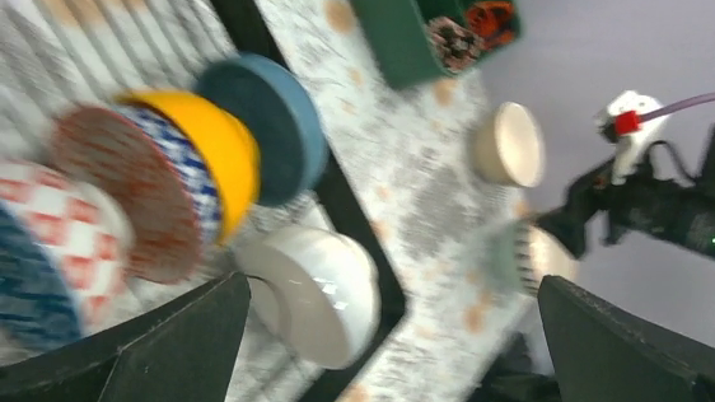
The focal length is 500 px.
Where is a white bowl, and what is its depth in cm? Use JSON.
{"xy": [312, 280], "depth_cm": 33.3}
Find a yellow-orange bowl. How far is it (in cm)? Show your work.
Location: (219, 136)
Opposite edges: (165, 90), (250, 208)
Size in the image = √((250 - 165)² + (208 - 90)²) = 145 px
True size ≈ 8.6 cm
Depth = focal length × true size / size in the image = 500 × 8.6 / 145 = 29.7 cm
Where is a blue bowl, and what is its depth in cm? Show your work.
Location: (258, 92)
Opposite edges: (231, 58), (307, 189)
Size in the image = √((307 - 231)² + (189 - 58)²) = 151 px
True size ≈ 10.2 cm
Depth = focal length × true size / size in the image = 500 × 10.2 / 151 = 33.8 cm
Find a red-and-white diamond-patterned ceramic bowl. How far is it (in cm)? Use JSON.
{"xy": [78, 229], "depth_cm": 23.1}
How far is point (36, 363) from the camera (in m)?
0.081
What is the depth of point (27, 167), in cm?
23.6
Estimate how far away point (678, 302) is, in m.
0.776
